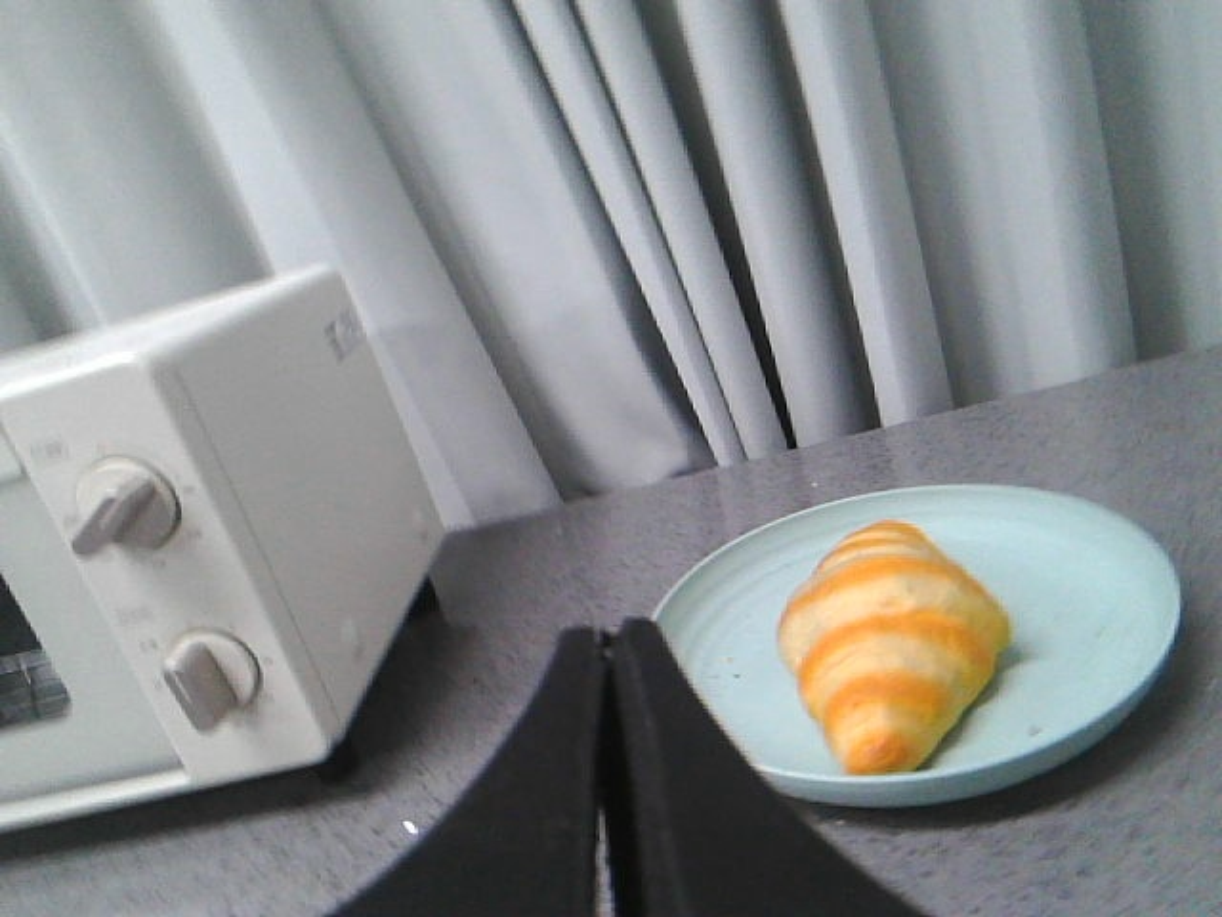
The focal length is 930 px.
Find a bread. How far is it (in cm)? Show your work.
Pixel: (892, 639)
Edges: (819, 721), (957, 565)
Size in pixels = √((957 - 819)² + (721 - 565)²) = 208 px
Real size ≈ 7.6 cm
Depth = focal length × real size / size in pixels = 930 × 7.6 / 208 = 34.0 cm
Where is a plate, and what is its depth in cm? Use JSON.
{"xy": [1089, 587], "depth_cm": 37.4}
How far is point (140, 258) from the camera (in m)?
0.644
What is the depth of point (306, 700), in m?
0.375
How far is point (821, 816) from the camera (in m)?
0.312
